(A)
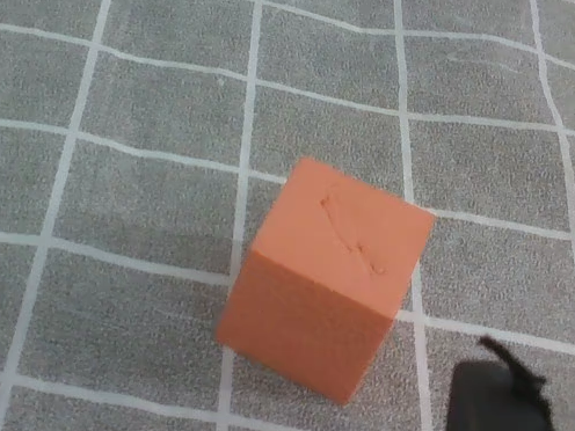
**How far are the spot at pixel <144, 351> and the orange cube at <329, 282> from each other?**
0.051 m

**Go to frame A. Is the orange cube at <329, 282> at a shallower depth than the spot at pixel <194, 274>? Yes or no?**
yes

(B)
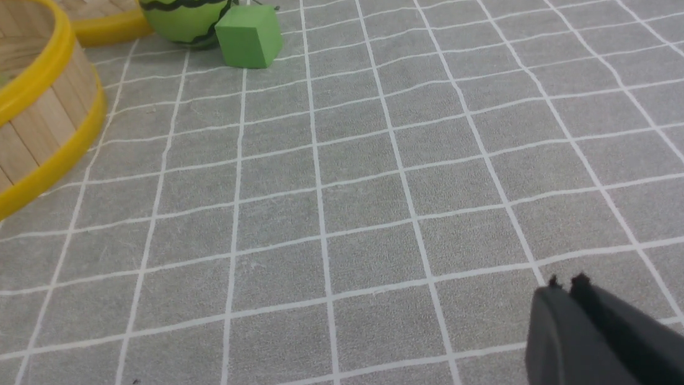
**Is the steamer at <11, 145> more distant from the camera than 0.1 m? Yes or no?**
yes

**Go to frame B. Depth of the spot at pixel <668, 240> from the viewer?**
0.276 m

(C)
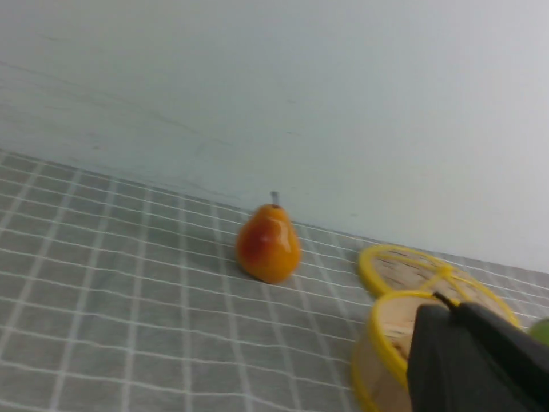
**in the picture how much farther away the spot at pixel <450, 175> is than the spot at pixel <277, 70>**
0.127 m

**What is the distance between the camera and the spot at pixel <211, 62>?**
0.674 m

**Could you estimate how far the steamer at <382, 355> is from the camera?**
0.455 m

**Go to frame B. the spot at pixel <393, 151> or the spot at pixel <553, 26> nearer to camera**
the spot at pixel <393, 151>

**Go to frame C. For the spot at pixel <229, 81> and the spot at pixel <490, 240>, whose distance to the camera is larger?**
the spot at pixel <490, 240>

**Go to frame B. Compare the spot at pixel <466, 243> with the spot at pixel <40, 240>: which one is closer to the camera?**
the spot at pixel <466, 243>

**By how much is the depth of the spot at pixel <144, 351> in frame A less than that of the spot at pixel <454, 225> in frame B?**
0.055 m

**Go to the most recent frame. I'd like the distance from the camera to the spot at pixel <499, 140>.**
0.805 m

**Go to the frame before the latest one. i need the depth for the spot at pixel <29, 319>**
0.294 m

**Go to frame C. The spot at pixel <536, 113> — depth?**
0.792 m

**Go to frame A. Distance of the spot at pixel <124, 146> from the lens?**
0.289 m

